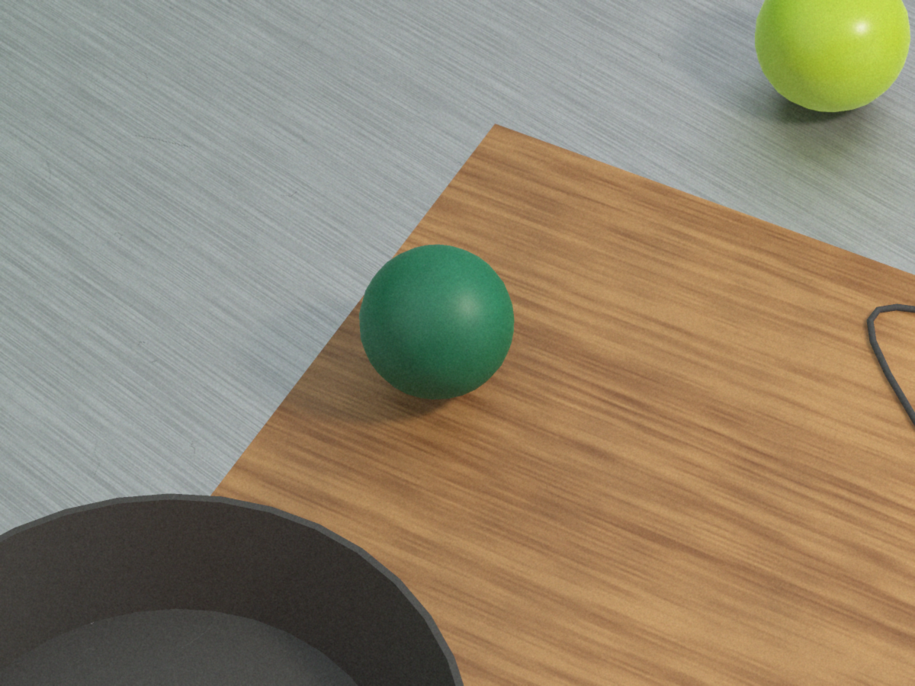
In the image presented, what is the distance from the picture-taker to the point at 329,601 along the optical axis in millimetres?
912

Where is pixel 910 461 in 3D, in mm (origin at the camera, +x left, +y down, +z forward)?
(-192, 50, 984)

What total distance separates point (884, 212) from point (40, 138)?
40.5cm

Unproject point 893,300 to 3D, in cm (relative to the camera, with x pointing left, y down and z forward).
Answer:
(-19.7, -1.9, 104.5)

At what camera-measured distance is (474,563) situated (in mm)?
951

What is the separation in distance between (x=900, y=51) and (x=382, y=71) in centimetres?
25.3

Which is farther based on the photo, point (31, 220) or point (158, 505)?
point (31, 220)

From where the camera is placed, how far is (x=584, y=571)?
948 mm

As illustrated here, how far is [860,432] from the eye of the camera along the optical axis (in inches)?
39.16

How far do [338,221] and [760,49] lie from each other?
0.717 ft

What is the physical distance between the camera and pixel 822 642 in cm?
92.4

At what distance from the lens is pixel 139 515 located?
3.017 ft

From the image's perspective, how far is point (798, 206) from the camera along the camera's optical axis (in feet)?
3.561

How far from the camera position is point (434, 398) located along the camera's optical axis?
988mm

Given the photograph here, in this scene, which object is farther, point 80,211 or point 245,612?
point 80,211

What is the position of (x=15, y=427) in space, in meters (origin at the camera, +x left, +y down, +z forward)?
(0.191, 0.037, 1.002)

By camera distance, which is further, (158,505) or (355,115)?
(355,115)

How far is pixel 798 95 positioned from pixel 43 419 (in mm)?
386

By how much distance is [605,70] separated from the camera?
3.773 ft

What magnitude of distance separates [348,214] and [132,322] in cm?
11.6

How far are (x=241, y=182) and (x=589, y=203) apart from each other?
0.543ft
